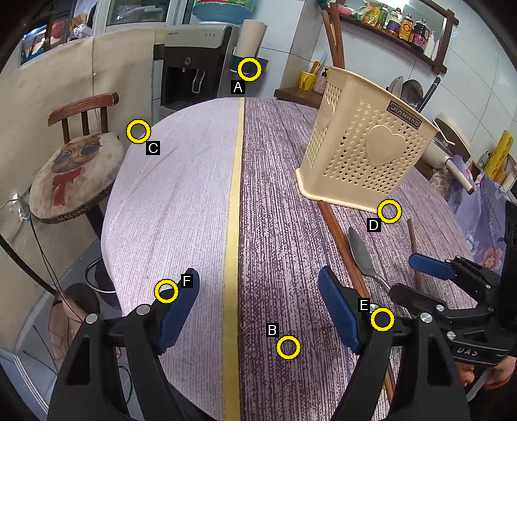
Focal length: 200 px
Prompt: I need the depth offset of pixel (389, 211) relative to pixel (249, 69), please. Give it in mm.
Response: -328

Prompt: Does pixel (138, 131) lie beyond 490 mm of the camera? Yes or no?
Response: Yes

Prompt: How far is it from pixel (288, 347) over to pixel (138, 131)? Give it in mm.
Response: 989

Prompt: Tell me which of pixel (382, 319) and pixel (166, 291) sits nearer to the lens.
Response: pixel (382, 319)

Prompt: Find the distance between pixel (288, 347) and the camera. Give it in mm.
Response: 119

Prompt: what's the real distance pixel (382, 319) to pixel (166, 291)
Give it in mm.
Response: 100

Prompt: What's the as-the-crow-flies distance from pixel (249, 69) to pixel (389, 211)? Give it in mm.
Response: 685

